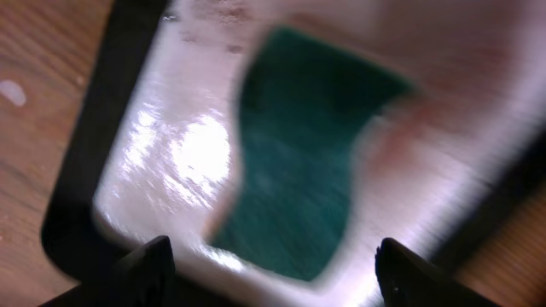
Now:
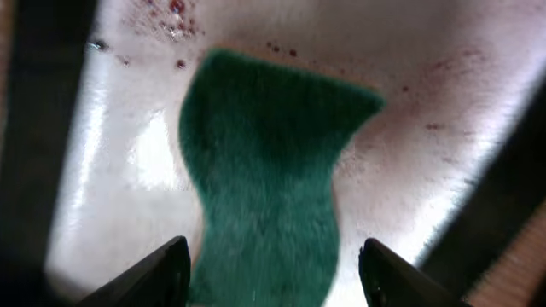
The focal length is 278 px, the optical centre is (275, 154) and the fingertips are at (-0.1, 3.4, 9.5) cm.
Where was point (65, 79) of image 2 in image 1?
[140, 38]
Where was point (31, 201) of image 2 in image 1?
[99, 137]
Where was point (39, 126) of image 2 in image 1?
[117, 75]
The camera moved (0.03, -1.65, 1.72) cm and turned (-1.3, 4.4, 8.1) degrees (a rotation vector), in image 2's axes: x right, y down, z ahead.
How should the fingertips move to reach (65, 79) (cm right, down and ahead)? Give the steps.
Match in image 1: (140, 38)
Lens distortion: small
With the camera's turn undone = (140, 38) rotated by (1.3, -4.4, -8.1) degrees = (95, 48)
Shift in y = 48 - 79 = -31 px
Pixels from centre = 48 - 154 = -106 px
Depth = (focal length · move down - pixels from centre · move ahead) / shift = (278 · (-1.65) - (-106) · 1.72) / (-31) = (-458.7 - (-182.32)) / (-31) = -276.38 / (-31) = 8.9 cm
Right of the camera = (x - centre x) · depth / focal length = (65 - 275) · 8.9 / 278 = -6.7 cm
Down from the camera = (y - centre y) · depth / focal length = (79 - 154) · 8.9 / 278 = -2.4 cm
Offset = (right, down, depth) - fingertips = (-6.7, -2.4, 8.9) - (-0.1, 3.4, 9.5) = (-6.6, -5.8, -0.6) cm
Between the fingers? no
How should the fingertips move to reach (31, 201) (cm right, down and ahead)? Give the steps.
Match in image 1: (99, 137)
Lens distortion: small
With the camera's turn undone = (99, 137) rotated by (1.3, -4.4, -8.1) degrees = (66, 158)
Shift in y = 158 - 201 = -43 px
Pixels from centre = 158 - 154 = 4 px
Depth = (focal length · move down - pixels from centre · move ahead) / shift = (278 · (-1.65) - 4 · 1.72) / (-43) = (-458.7 - 6.88) / (-43) = -465.58 / (-43) = 10.8 cm
Right of the camera = (x - centre x) · depth / focal length = (31 - 275) · 10.8 / 278 = -9.5 cm
Down from the camera = (y - centre y) · depth / focal length = (201 - 154) · 10.8 / 278 = 1.8 cm
Offset = (right, down, depth) - fingertips = (-9.5, 1.8, 10.8) - (-0.1, 3.4, 9.5) = (-9.4, -1.6, 1.3) cm
Between the fingers? no
